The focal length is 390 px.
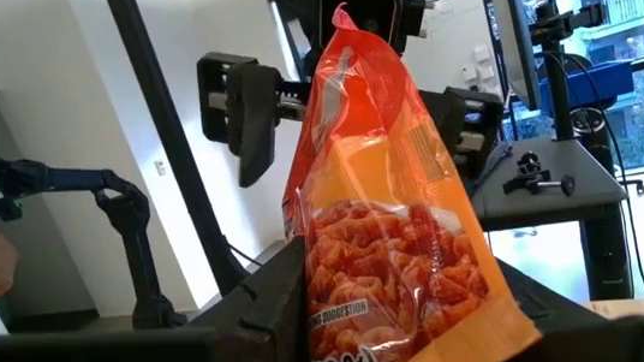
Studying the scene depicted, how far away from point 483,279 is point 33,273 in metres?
4.45

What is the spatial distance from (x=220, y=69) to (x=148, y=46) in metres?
0.49

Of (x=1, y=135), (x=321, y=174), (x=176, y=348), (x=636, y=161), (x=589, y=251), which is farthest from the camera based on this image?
(x=1, y=135)

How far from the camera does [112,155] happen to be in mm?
3059

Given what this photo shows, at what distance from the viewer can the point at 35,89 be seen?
3.10 meters

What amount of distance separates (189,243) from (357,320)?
3439mm

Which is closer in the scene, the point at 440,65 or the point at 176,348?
the point at 176,348

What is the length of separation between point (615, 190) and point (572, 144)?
36.6 cm

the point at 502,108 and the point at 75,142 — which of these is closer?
the point at 502,108

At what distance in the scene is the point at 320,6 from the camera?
227 mm

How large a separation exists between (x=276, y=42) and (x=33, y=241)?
108.44 inches

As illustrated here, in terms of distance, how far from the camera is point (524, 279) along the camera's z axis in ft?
0.24

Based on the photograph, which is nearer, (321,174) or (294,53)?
(321,174)

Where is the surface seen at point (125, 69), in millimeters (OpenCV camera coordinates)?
(-1511, -861, 3050)

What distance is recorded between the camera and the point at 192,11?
366.6 centimetres

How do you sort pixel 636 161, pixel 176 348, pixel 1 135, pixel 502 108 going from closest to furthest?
pixel 176 348 → pixel 502 108 → pixel 636 161 → pixel 1 135

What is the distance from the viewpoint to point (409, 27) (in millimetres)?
227

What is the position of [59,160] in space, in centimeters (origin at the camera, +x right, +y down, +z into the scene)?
(-213.1, -16.5, 322.6)

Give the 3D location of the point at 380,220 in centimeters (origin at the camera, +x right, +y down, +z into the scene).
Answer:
(1.2, 0.8, 7.8)

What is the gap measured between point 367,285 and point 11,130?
162.90 inches

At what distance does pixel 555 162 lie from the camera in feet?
3.15

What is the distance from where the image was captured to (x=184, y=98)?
349.2cm

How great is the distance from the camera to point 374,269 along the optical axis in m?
0.07
